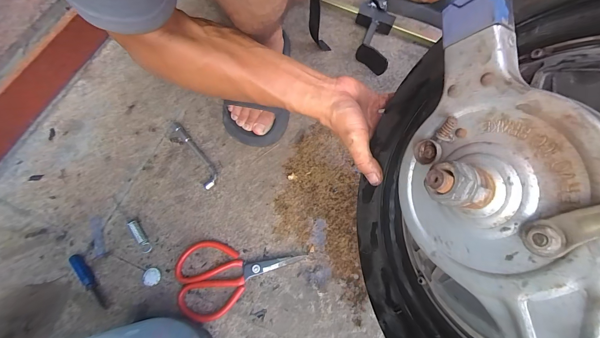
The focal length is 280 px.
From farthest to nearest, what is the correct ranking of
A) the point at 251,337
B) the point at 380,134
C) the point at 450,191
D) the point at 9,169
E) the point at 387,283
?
the point at 9,169 > the point at 251,337 > the point at 380,134 > the point at 387,283 > the point at 450,191

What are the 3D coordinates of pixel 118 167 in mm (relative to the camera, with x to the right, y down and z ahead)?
(-307, -3, 472)

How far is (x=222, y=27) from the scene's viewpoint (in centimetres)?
32.2

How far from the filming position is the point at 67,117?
505 millimetres

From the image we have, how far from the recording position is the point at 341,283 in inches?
16.65

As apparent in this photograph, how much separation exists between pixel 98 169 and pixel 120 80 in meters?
0.181

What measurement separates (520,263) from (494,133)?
0.071 m

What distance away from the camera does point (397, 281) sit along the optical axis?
0.270 meters

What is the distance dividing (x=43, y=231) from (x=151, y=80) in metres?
0.308

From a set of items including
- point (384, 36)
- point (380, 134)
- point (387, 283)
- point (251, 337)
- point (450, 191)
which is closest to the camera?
point (450, 191)

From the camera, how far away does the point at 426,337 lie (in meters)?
0.232

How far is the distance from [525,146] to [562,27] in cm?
11.6

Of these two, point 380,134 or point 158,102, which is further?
point 158,102

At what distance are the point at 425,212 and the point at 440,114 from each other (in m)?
0.068

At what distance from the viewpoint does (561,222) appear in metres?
0.130

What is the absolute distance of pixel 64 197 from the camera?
44.9 centimetres

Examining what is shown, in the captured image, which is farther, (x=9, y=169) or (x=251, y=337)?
(x=9, y=169)

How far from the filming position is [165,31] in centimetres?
28.3

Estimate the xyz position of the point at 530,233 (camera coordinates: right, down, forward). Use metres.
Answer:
(0.113, 0.032, 0.137)

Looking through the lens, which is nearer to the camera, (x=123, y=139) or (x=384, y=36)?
(x=123, y=139)

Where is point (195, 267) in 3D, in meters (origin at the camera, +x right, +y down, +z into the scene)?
(-0.159, 0.150, 0.424)

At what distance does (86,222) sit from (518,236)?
1.775 feet

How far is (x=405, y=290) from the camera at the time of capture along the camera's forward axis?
262 millimetres
